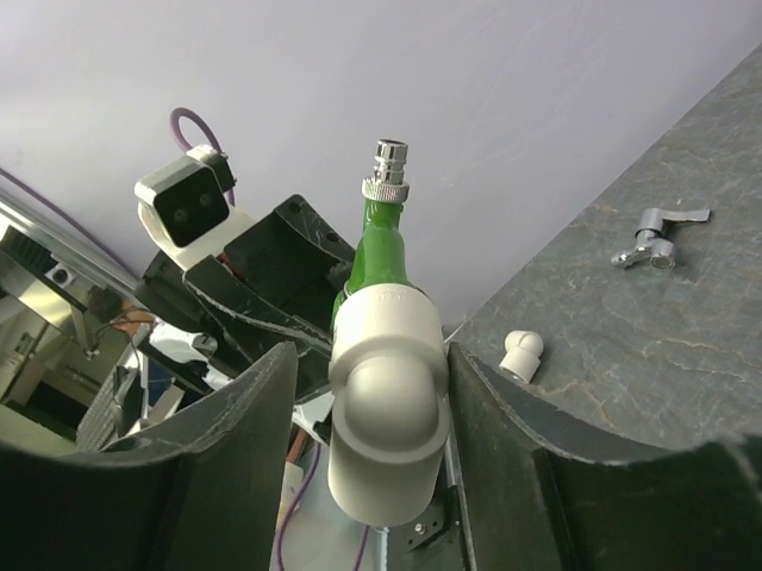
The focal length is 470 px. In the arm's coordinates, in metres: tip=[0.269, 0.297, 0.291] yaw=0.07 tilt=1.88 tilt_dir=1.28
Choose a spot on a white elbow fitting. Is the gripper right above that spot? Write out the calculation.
White elbow fitting: pixel (387, 371)
Spot straight below the gripper: (372, 351)
Offset right in the image ≈ 0.006 m
Offset up in the image ≈ -0.017 m
Image right, in the arm's axes = (cos(yaw), sin(yaw)) = (cos(0.07), sin(0.07)) = (0.998, 0.070)
Image up, in the arm's axes = (-sin(yaw), cos(yaw)) = (-0.070, 0.998)
Move = offset right × image right + offset up × image up = 0.006 × (0.998, 0.070) + (-0.017) × (-0.070, 0.998) = (0.007, -0.017) m
New position = tip + move = (0.269, 0.297) + (0.007, -0.017) = (0.276, 0.280) m
Length of the move = √(0.007² + (-0.017)²) = 0.018 m
Lined up (within 0.02 m)? 0.018 < 0.02, so yes
